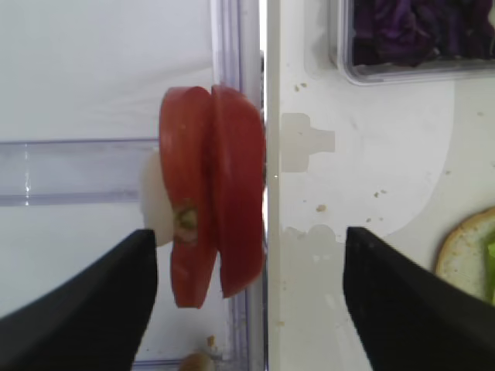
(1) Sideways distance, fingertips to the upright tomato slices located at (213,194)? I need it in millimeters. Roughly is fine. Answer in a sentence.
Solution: The lateral shift required before the jaws line up with the upright tomato slices located at (213,194) is 14 mm left.
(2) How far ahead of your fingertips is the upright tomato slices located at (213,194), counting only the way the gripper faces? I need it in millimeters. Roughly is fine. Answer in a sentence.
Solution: For the fingertips to be even with the upright tomato slices located at (213,194), the arm must advance 27 mm.
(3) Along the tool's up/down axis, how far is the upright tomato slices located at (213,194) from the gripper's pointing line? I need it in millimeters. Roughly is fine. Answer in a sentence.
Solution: In the gripper's frame, the upright tomato slices located at (213,194) sits relative to its pointing line, up or down, at 8 mm up.
